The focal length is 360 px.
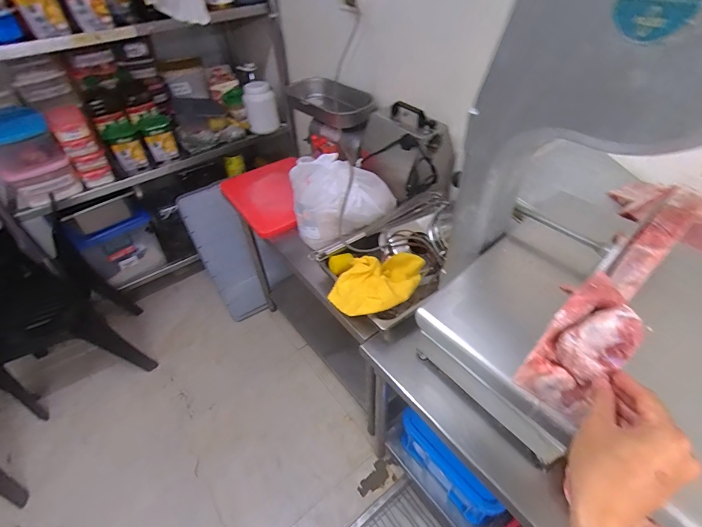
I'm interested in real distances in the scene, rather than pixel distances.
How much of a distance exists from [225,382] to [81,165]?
1.247 meters

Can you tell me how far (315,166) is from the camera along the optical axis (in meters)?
1.036

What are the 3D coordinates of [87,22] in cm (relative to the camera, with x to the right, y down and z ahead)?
(-107.4, -97.9, 145.5)

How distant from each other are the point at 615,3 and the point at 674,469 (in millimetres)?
394

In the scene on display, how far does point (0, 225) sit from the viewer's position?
2.116 meters

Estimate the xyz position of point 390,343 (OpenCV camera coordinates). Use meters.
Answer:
(0.105, 0.213, 0.951)

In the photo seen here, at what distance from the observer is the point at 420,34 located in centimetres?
131.7

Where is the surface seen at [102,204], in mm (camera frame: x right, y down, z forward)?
(-1241, -295, 1783)

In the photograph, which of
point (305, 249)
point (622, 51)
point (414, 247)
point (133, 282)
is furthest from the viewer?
point (133, 282)

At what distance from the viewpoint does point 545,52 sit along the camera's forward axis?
0.378m

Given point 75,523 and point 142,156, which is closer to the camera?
point 75,523

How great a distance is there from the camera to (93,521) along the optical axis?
58.79 inches

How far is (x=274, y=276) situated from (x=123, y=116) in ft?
3.744

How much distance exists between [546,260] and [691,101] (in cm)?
29.2

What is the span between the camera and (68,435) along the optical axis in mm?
1719

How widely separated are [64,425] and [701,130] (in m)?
2.441

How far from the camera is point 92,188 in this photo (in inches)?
67.71

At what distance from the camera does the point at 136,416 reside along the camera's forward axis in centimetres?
175.3

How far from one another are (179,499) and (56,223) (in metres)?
1.401

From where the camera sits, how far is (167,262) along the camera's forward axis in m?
2.241

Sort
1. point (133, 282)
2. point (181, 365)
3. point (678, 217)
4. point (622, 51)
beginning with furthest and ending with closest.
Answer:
point (133, 282) → point (181, 365) → point (678, 217) → point (622, 51)

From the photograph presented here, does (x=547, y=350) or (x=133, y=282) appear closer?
(x=547, y=350)

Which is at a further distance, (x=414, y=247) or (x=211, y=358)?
(x=211, y=358)
